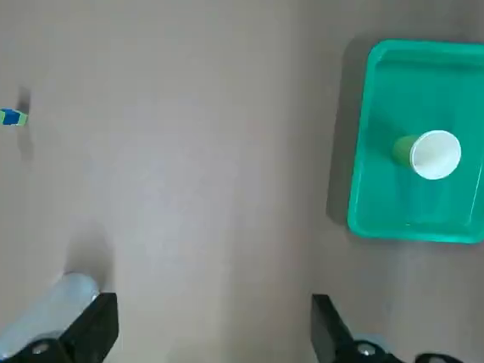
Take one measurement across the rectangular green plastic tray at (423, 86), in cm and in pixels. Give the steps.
Actual span ≈ 33.6 cm
Edges: (422, 239), (434, 41)
Span in the image = √((434 - 422)² + (239 - 41)²) = 198 px
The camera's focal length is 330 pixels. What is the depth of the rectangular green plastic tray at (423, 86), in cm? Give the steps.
Depth = focal length · actual span / span in the image = 330 · 33.6 / 198 = 56.0 cm
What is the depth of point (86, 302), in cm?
57.1
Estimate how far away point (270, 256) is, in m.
0.628
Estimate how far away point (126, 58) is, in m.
0.562
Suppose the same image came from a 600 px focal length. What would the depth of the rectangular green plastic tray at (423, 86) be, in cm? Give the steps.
Depth = focal length · actual span / span in the image = 600 · 33.6 / 198 = 101.8 cm
